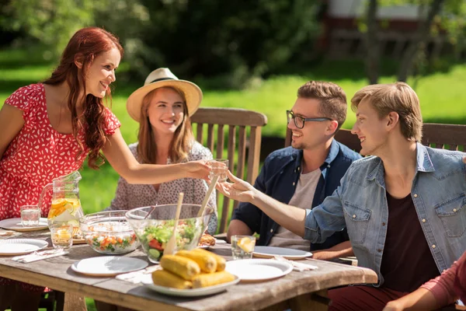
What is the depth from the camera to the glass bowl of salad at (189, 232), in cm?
298.2
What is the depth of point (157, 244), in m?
2.975
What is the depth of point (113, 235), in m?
3.182
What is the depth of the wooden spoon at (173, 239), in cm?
289.3
